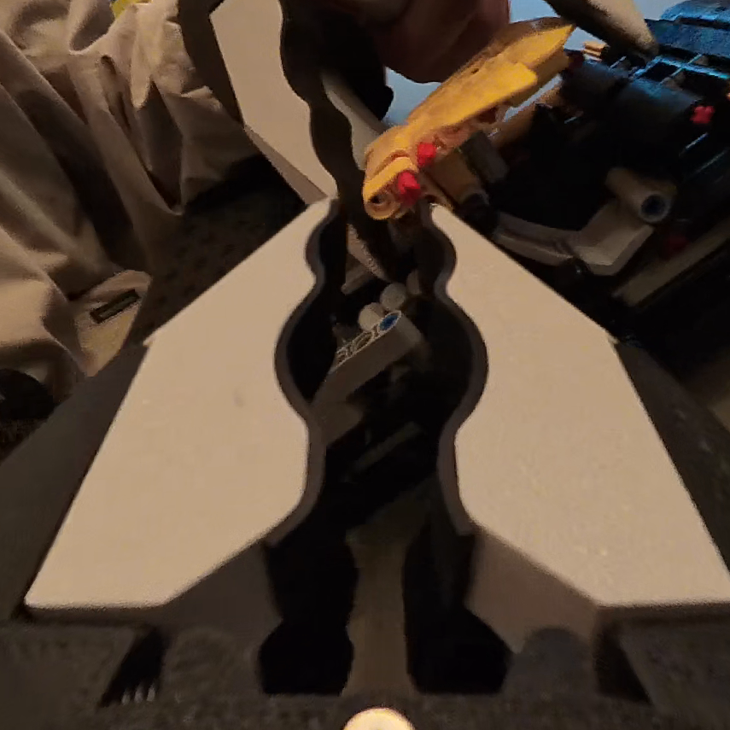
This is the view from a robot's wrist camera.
Ranking pixel column 164, row 513 and pixel column 345, row 58 by distance from the camera, which comes out farther? -> Pixel column 345, row 58.
distance camera pixel column 154, row 113
Measure in cm. -> 42.0 centimeters.
Which of these is closer to the viewer: pixel column 642, row 529 or pixel column 102, row 197? -> Pixel column 642, row 529.
How far is pixel column 260, row 378 from where the picture was taken? Measure in cm. -> 9.0 centimeters.
Give me the range from the camera to pixel column 477, row 289. Measure in cm. -> 10.5 centimeters.
Distance, pixel column 154, row 113 to pixel column 642, row 529? Measure in cm. -> 42.3 centimeters.
Estimate the distance that separates pixel column 102, row 197 and pixel column 164, row 513. Measure in cm. -> 48.2 centimeters.
I need the actual distance from pixel column 477, row 289 to pixel column 345, row 58, not the on-screen one. Measure in cm. -> 14.3 centimeters.
